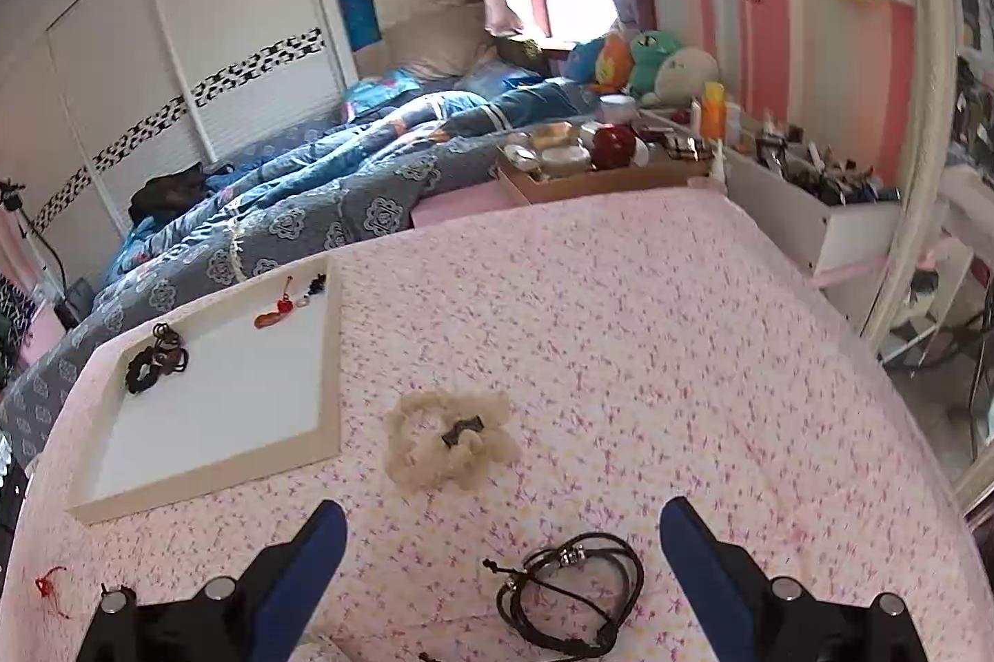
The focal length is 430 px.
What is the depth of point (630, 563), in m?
0.20
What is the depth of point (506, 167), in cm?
67.9
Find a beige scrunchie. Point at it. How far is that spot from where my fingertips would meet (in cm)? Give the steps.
Where the fingertips would meet: pixel (505, 498), depth: about 12.9 cm
Beige scrunchie: pixel (421, 462), depth: about 26.0 cm
Ahead = object depth - fingertip depth = 26.0 - 12.9 = 13.1 cm
Right of the fingertips: about -5.1 cm
Down from the fingertips: about 1.4 cm
Distance = sqrt(ahead^2 + right^2 + down^2) = sqrt(13.1^2 + (-5.1)^2 + 1.4^2) = 14.1 cm
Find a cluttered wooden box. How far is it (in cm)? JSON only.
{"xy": [562, 160], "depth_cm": 56.2}
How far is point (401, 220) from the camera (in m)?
0.74
